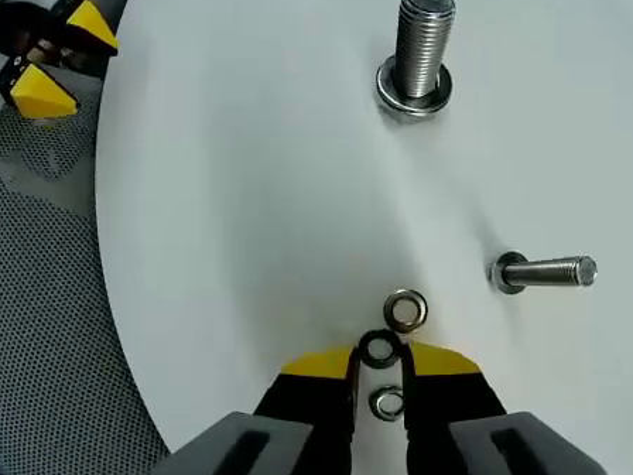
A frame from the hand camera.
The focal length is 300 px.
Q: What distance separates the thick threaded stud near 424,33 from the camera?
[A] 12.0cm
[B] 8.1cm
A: B
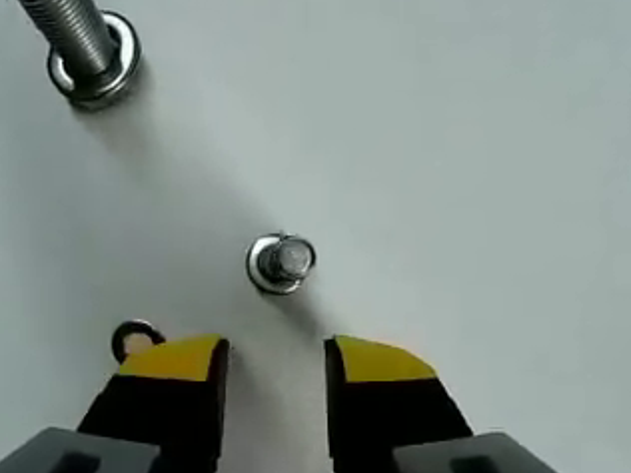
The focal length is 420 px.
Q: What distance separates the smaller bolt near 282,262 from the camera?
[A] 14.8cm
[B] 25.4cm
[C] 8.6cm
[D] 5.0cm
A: C
